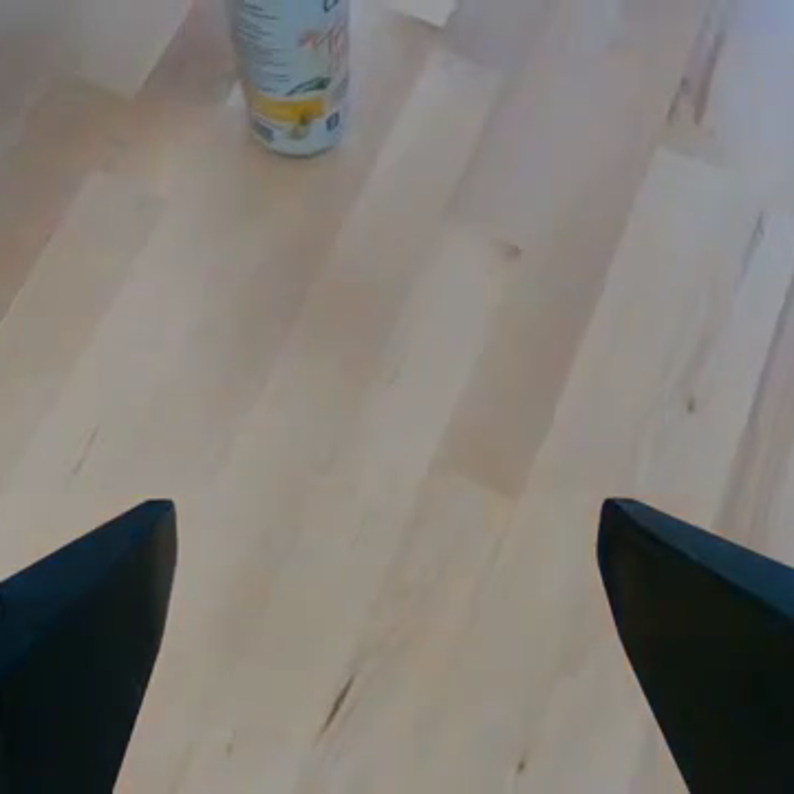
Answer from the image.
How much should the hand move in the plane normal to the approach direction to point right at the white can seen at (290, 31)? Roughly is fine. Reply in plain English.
Aligning the claw with the white can seen at (290, 31) in gripper coordinates takes 2 centimeters to the left and 10 centimeters up.

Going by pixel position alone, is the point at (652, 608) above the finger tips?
No.

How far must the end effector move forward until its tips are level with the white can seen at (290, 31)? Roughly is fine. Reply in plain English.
The approach depth from the fingertips to the white can seen at (290, 31) is about 25 centimeters.

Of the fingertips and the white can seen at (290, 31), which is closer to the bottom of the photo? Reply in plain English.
The fingertips are nearer the bottom of the photo than the white can seen at (290, 31).

